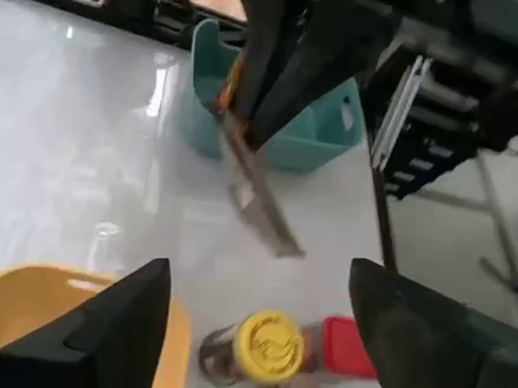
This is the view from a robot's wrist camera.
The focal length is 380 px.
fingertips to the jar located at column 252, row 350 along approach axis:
11.7 cm
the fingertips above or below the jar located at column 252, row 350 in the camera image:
above
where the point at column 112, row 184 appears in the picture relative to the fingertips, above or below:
above
